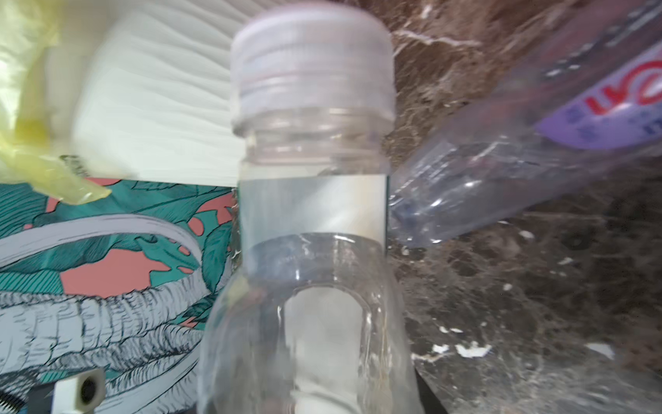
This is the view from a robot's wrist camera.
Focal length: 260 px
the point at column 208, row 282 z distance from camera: 0.620m
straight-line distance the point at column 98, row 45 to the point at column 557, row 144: 0.242m
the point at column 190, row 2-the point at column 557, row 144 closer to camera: The point at column 557, row 144
